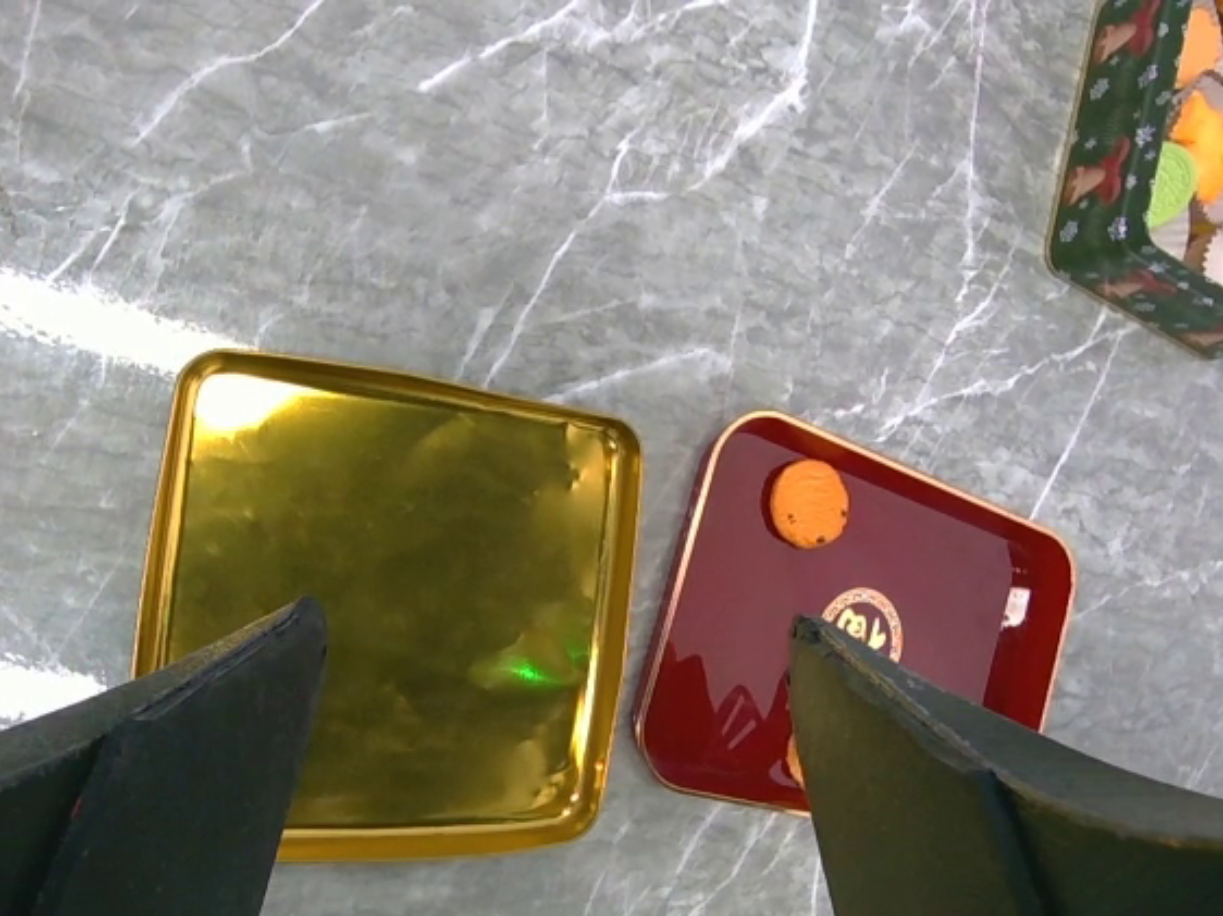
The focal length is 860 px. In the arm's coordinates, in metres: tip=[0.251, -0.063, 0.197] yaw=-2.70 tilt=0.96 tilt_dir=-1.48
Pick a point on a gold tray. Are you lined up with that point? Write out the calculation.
Gold tray: pixel (455, 521)
Spot straight below the gripper: (356, 570)
Offset right in the picture: about 0.038 m
Offset up in the picture: about 0.019 m
Picture right, in the arm's axes = (cos(yaw), sin(yaw)) = (cos(-2.70), sin(-2.70)) = (-0.904, -0.427)
Picture up, in the arm's axes = (-sin(yaw), cos(yaw)) = (0.427, -0.904)
Move = offset right * picture right + offset up * picture up = 0.038 * (-0.904, -0.427) + 0.019 * (0.427, -0.904) = (-0.026, -0.033) m
New position = tip + move = (0.251, -0.063) + (-0.026, -0.033) = (0.225, -0.096) m
Length of the move = sqrt((-0.026)^2 + (-0.033)^2) = 0.042 m
Lined up (within 0.02 m)? 0.042 >= 0.02, so no
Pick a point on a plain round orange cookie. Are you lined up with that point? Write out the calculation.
Plain round orange cookie: pixel (810, 501)
Spot straight below the gripper: (356, 570)
Offset right in the picture: about 0.201 m
Offset up in the picture: about 0.030 m
Picture right, in the arm's axes = (cos(yaw), sin(yaw)) = (cos(-2.70), sin(-2.70)) = (-0.904, -0.427)
Picture up, in the arm's axes = (-sin(yaw), cos(yaw)) = (0.427, -0.904)
Move = offset right * picture right + offset up * picture up = 0.201 * (-0.904, -0.427) + 0.030 * (0.427, -0.904) = (-0.169, -0.113) m
New position = tip + move = (0.251, -0.063) + (-0.169, -0.113) = (0.082, -0.176) m
Length of the move = sqrt((-0.169)^2 + (-0.113)^2) = 0.203 m
Lined up (within 0.02 m)? 0.203 >= 0.02, so no
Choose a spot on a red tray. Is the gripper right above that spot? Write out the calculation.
Red tray: pixel (954, 586)
Spot straight below the gripper: (356, 570)
Offset right in the picture: about 0.302 m
Offset up in the picture: about -0.011 m
Picture right, in the arm's axes = (cos(yaw), sin(yaw)) = (cos(-2.70), sin(-2.70)) = (-0.904, -0.427)
Picture up, in the arm's axes = (-sin(yaw), cos(yaw)) = (0.427, -0.904)
Move = offset right * picture right + offset up * picture up = 0.302 * (-0.904, -0.427) + (-0.011) * (0.427, -0.904) = (-0.278, -0.119) m
New position = tip + move = (0.251, -0.063) + (-0.278, -0.119) = (-0.027, -0.182) m
Length of the move = sqrt((-0.278)^2 + (-0.119)^2) = 0.302 m
Lined up (within 0.02 m)? 0.302 >= 0.02, so no
